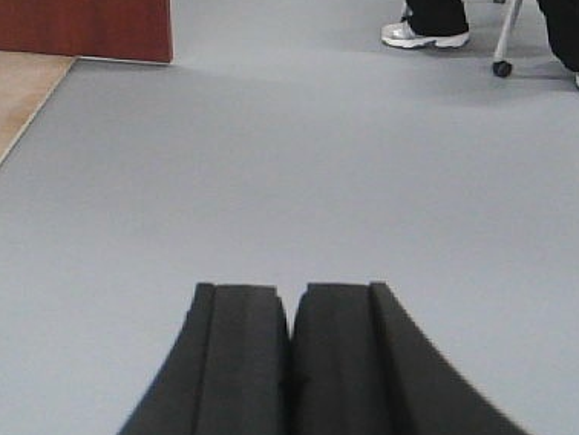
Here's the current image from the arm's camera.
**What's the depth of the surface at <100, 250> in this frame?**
around 1.58m

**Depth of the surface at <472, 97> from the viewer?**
around 2.21m

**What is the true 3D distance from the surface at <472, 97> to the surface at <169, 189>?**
around 0.97m

